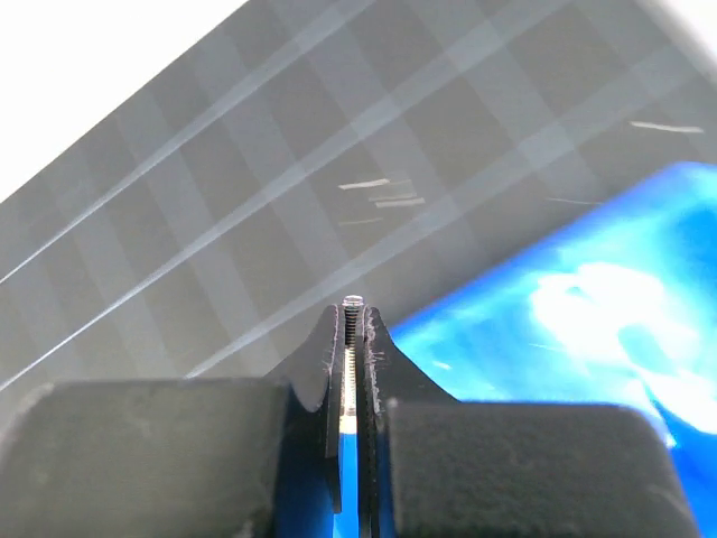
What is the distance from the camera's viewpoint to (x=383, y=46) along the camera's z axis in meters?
0.40

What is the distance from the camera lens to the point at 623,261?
0.34 metres

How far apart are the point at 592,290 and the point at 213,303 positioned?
0.34m

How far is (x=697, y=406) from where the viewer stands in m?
0.32

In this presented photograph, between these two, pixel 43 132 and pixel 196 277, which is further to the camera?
pixel 43 132

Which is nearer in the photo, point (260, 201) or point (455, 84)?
point (455, 84)

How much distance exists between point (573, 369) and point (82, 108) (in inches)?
21.81

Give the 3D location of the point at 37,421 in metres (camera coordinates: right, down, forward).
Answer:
(-0.024, 0.012, 0.033)

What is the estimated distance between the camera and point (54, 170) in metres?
0.49

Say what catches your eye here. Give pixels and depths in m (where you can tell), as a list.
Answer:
- blurred blue tray [560, 325]: 0.343 m
- thin threaded screw [353, 319]

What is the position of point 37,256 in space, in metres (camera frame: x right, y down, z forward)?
(-0.362, -0.014, 0.486)

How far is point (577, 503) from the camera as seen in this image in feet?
0.10

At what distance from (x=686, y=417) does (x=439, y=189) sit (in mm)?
253

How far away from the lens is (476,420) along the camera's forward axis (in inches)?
1.31

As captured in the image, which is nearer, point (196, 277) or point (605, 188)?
point (605, 188)

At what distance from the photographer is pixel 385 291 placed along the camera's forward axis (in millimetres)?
386

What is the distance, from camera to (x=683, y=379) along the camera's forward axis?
1.048 feet

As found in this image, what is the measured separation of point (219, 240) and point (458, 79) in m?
0.27
